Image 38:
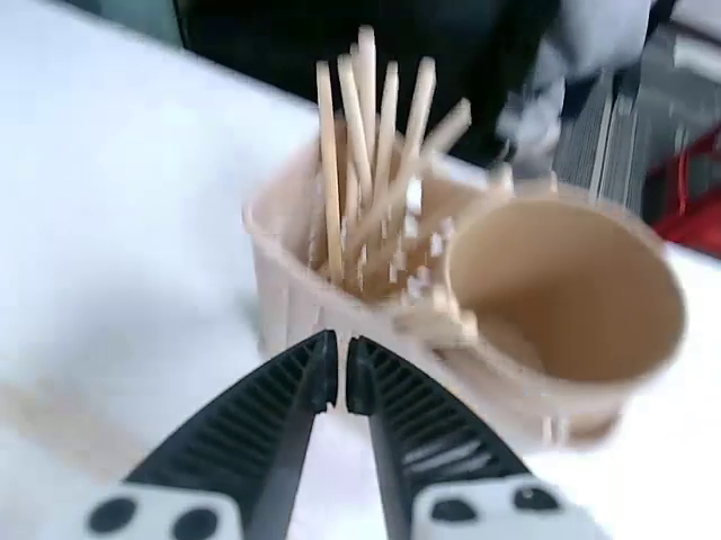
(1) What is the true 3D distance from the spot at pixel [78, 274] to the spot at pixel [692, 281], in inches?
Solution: That's roughly 17.1 inches.
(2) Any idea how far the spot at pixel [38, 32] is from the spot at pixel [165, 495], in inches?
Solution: Estimated: 18.1 inches.
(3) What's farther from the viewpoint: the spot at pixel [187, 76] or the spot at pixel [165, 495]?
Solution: The spot at pixel [187, 76], by depth.
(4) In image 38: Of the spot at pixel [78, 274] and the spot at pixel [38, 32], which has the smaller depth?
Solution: Pretty sure it's the spot at pixel [78, 274].
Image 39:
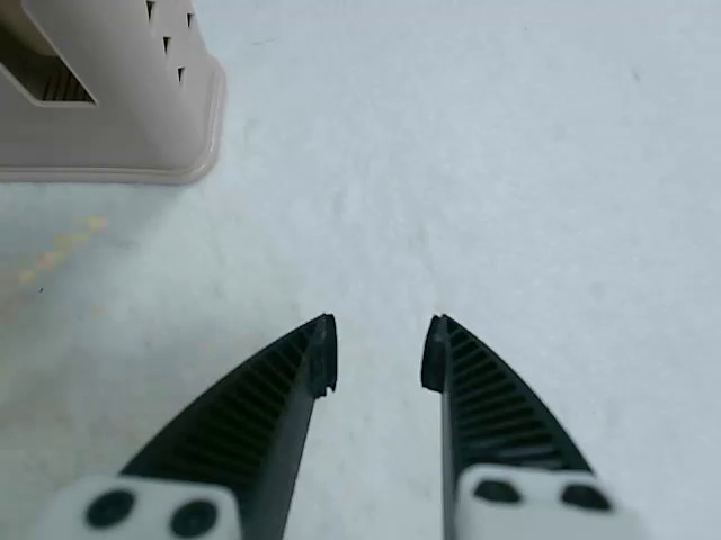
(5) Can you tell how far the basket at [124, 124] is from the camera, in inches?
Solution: 7.7 inches, roughly.
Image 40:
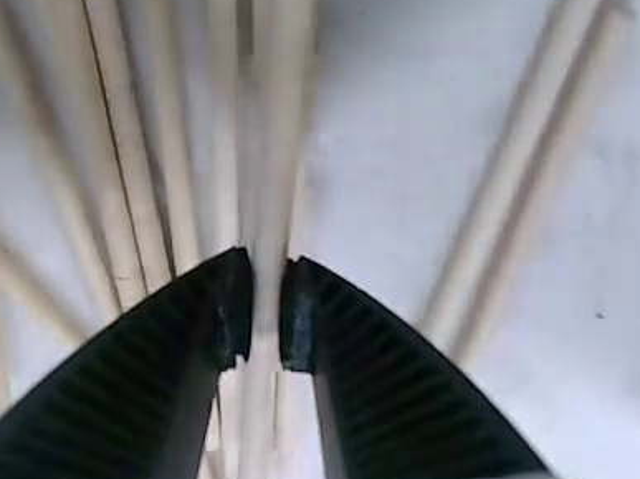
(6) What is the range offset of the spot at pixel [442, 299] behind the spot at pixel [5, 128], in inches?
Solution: Just about 0.9 inches.
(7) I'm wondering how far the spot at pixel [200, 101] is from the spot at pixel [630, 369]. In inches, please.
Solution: Roughly 4.7 inches in a straight line.
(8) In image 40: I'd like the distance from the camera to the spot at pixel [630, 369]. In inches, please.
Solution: The spot at pixel [630, 369] sits about 7.3 inches away.
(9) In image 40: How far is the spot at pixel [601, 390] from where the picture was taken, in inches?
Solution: Around 7.4 inches.
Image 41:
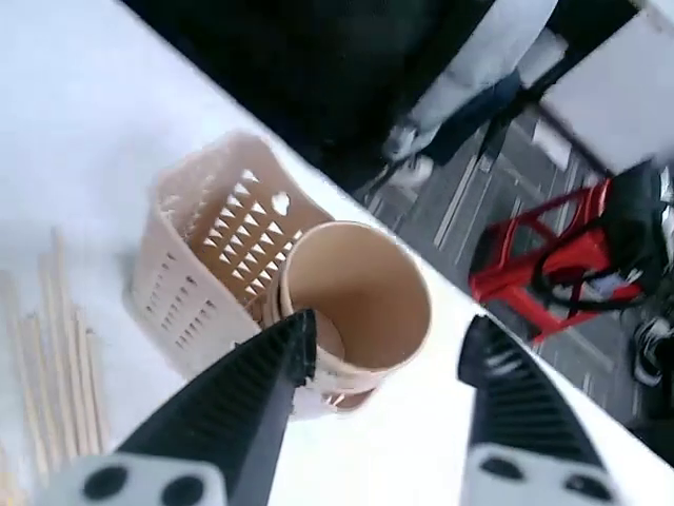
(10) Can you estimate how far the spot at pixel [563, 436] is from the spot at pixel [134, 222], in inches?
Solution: 13.7 inches or so.
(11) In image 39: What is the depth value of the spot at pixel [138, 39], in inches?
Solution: About 6.4 inches.
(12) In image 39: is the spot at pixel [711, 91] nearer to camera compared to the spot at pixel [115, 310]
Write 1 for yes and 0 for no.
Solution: 0
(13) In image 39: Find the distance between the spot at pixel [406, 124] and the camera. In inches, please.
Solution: 9.7 inches, roughly.
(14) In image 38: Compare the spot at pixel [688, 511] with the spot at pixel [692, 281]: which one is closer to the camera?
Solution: The spot at pixel [688, 511] is in front.
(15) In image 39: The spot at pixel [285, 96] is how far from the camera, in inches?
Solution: Maybe 9.9 inches.
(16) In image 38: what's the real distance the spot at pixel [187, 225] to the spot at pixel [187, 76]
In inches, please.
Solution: Roughly 5.5 inches.
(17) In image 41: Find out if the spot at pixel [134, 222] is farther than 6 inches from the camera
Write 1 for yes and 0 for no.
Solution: 1
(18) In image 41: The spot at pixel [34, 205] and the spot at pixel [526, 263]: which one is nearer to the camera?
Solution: The spot at pixel [34, 205] is the nearer one.
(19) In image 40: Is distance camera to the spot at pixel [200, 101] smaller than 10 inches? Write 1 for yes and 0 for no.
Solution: 1
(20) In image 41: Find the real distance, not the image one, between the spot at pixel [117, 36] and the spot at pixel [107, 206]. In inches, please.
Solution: ~6.6 inches
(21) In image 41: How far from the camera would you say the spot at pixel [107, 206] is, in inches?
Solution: I'd say 14.4 inches.
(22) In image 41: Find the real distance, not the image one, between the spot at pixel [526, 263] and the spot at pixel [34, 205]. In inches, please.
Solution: approx 49.5 inches
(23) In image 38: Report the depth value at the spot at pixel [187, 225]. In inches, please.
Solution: Roughly 14.0 inches from the viewpoint.
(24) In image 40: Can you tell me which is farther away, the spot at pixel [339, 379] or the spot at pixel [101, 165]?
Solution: The spot at pixel [101, 165], by depth.
